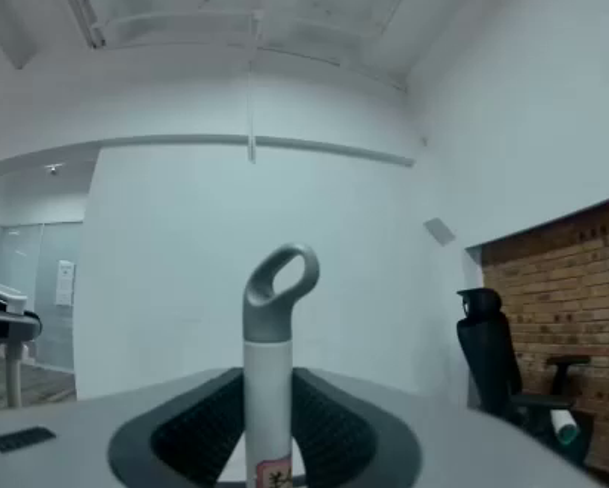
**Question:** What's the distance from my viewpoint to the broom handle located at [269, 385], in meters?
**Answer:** 0.091 meters

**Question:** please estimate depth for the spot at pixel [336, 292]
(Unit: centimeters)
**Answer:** 125.0 centimeters

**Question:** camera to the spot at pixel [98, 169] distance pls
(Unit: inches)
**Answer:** 40.5 inches

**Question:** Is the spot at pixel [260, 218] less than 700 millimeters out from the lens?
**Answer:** no

